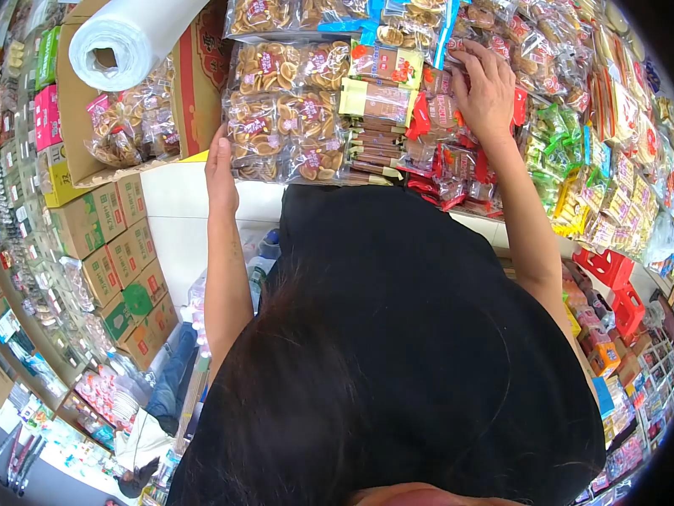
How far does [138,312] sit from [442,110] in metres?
1.991

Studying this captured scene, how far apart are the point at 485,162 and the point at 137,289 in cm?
198.3

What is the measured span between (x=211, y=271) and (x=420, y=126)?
0.379m

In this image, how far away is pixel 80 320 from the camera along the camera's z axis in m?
1.058

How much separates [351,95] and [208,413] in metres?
0.464

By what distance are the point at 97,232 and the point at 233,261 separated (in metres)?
1.385

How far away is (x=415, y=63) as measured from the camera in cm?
27.3

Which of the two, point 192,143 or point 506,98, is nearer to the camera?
point 506,98

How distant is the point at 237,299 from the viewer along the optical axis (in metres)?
0.358

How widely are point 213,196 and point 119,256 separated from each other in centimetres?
140.4

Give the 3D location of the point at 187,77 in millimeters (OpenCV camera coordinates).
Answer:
(-212, -267, 272)

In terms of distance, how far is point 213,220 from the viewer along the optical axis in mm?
357

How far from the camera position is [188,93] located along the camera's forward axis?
0.286m

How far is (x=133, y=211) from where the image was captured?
4.167 feet

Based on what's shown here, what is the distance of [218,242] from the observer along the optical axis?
1.178ft

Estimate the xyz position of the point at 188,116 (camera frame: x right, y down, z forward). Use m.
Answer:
(-0.214, -0.207, 0.300)

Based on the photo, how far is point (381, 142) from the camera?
39.3 cm

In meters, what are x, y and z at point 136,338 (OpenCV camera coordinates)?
(-1.420, 0.620, 1.368)

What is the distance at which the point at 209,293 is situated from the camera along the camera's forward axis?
0.349m
